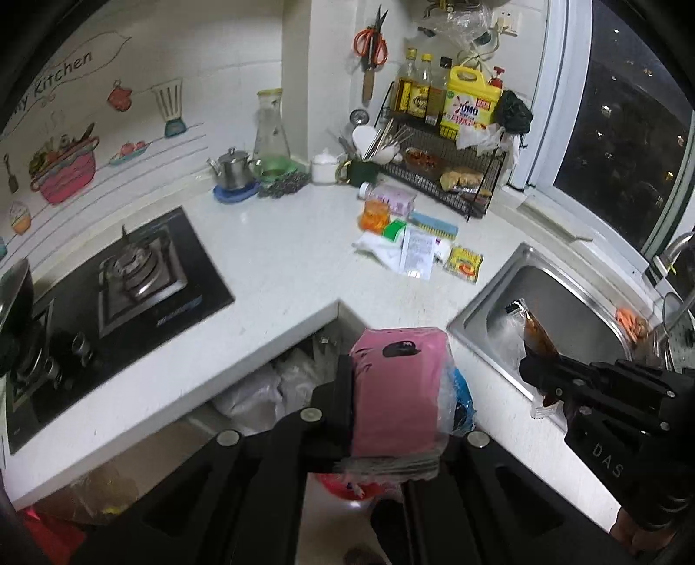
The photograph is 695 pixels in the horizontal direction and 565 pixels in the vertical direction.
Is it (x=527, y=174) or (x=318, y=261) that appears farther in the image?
(x=527, y=174)

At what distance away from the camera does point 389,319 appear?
390 millimetres

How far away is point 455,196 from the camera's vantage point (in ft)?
1.976

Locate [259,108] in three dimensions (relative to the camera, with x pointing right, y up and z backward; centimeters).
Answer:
(-25.6, 51.4, -58.0)

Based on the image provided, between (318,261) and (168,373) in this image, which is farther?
(318,261)

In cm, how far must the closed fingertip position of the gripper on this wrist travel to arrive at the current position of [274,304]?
28.8

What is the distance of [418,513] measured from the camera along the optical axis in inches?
1.71

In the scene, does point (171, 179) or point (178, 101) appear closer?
point (178, 101)

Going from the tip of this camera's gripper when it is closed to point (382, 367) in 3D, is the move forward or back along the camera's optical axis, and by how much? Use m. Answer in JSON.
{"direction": "back", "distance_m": 0.046}

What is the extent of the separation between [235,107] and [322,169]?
312 millimetres

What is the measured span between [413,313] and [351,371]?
321 mm

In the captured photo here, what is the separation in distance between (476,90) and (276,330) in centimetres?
66.0

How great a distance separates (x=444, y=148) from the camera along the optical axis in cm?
62.7

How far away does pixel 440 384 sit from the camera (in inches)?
2.98

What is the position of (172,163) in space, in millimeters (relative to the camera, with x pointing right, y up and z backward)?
(-466, 339, -520)

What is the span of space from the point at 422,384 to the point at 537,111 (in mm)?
770

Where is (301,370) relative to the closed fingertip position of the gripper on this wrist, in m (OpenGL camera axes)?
(-0.146, -0.193, -0.629)

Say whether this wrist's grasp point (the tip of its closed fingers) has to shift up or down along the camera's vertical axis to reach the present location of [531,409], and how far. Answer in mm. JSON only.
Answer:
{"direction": "down", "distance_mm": 130}

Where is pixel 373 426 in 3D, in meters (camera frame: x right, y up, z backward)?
(0.007, -0.039, -0.072)

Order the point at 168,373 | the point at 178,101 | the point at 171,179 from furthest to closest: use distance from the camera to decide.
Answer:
1. the point at 171,179
2. the point at 178,101
3. the point at 168,373

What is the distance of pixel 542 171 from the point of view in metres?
0.555

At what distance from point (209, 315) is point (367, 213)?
0.339 metres

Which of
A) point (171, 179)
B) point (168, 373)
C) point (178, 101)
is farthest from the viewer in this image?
point (171, 179)

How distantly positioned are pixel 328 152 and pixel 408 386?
0.682 m

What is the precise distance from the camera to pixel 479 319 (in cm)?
39.6

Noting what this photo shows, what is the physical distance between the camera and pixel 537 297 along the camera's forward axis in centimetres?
50.3

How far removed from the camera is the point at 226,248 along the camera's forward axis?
0.474 metres
